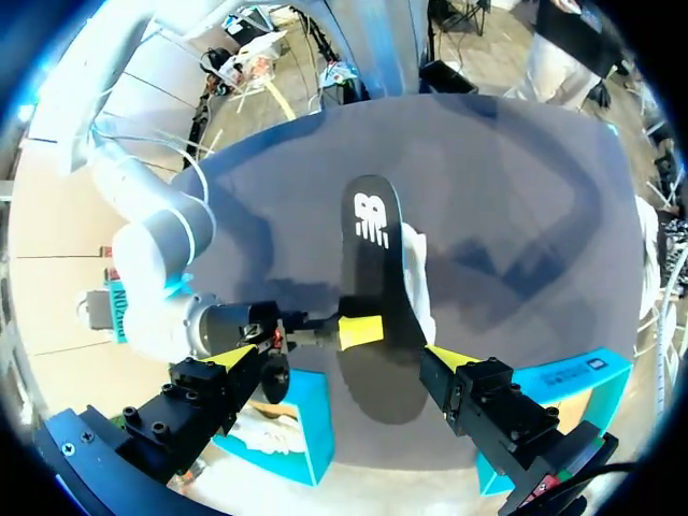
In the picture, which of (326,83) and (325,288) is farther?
(326,83)

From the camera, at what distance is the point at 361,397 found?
202 millimetres

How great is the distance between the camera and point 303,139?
499mm

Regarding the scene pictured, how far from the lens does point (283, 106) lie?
4.622 ft

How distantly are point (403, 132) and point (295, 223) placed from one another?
1.048 feet

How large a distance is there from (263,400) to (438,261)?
372 mm

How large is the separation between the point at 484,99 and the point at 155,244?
69.6cm

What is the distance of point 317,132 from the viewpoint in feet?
1.60

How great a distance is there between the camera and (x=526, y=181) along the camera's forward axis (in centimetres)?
34.2

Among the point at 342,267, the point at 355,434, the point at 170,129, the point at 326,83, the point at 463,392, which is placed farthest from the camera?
the point at 170,129

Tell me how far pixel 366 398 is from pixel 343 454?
19.19 inches

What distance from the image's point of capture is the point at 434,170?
408 mm

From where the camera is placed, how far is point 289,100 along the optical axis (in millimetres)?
1399

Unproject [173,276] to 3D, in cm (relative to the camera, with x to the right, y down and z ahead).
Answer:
(-23.1, 1.8, 24.9)

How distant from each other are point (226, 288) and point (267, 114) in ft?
5.13

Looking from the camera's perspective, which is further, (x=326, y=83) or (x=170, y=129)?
(x=170, y=129)

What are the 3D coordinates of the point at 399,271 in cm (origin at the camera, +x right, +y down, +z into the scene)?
(5.1, 0.7, 19.9)

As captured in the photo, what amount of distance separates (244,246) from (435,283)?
18.34 inches

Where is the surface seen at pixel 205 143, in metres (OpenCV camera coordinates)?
(-1.338, -1.179, 1.714)

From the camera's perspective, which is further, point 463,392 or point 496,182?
point 496,182

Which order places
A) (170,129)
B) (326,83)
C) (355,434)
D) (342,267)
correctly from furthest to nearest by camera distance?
(170,129) → (326,83) → (355,434) → (342,267)

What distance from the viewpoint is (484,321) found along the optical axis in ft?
1.24

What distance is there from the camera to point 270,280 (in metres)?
0.53
